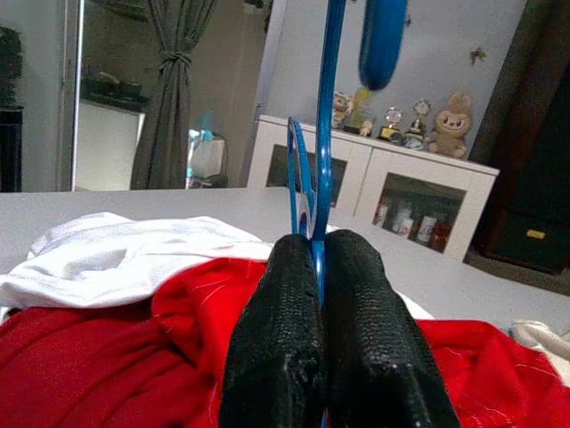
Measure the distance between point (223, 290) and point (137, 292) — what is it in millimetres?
80

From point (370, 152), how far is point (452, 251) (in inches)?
16.26

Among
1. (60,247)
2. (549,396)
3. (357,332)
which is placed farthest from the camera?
(60,247)

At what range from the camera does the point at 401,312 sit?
65 mm

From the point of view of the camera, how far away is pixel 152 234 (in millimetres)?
359

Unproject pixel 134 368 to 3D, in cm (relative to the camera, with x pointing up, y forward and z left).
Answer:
(-10.8, 24.6, 10.3)

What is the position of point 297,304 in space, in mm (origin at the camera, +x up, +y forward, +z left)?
(-17, 65, -2)

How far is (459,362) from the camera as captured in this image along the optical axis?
8.47 inches

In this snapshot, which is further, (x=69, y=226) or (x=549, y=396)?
(x=69, y=226)

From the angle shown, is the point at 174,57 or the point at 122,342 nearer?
the point at 122,342

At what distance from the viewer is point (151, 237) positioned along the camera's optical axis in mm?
355

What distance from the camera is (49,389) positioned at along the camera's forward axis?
22.7 centimetres

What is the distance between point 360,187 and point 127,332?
984 millimetres

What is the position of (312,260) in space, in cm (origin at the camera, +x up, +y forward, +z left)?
(-1.2, 8.5, -0.6)

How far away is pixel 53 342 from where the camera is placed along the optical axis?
0.26 meters

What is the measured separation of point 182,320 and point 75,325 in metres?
0.09

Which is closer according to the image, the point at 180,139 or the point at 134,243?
the point at 134,243

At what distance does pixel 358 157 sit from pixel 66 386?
1.03 meters

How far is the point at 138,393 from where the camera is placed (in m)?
0.23

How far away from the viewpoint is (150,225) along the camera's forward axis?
38.4cm

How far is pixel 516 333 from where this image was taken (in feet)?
1.52

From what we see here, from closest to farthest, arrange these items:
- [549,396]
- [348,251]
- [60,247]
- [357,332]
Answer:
[357,332], [348,251], [549,396], [60,247]

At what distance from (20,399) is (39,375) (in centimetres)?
1.5
